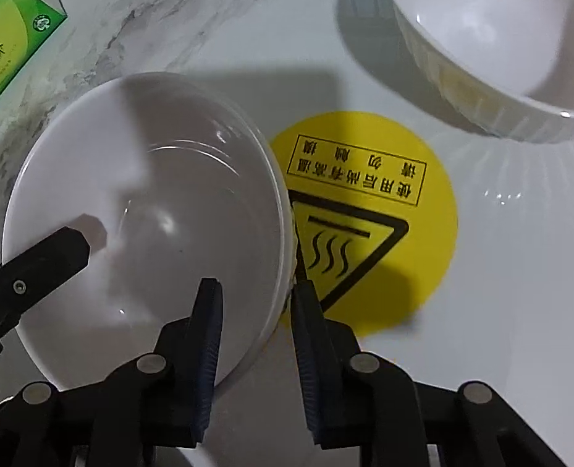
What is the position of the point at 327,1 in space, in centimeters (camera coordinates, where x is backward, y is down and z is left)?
(-17.8, -12.4, -2.4)

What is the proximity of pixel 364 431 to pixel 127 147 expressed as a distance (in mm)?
137

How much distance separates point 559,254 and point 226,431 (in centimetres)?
16.6

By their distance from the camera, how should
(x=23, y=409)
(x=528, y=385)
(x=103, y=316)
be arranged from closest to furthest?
(x=23, y=409) → (x=528, y=385) → (x=103, y=316)

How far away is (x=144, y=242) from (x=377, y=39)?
0.15 m

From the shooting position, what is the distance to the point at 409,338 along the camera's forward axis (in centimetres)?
14.5

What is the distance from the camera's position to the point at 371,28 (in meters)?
0.17

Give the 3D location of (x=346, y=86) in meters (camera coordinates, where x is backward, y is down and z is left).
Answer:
(-0.168, -0.068, -0.029)

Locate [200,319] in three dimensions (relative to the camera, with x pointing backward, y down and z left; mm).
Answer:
(-100, 24, 23)

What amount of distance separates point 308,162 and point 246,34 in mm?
86

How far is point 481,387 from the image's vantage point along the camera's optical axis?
0.07 metres

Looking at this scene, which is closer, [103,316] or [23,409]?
[23,409]

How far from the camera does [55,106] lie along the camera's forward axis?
0.23 m

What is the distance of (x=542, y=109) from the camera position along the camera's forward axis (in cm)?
8.5

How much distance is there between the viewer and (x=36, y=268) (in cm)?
11.8

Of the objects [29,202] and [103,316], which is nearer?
[29,202]

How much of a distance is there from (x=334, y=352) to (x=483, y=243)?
3.55 inches

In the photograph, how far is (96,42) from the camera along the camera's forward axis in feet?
0.74

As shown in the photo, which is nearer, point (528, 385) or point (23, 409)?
point (23, 409)

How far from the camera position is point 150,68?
20.5cm

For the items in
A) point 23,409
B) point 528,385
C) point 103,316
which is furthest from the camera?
point 103,316

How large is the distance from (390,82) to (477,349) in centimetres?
12.3

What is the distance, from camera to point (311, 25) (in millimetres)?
178
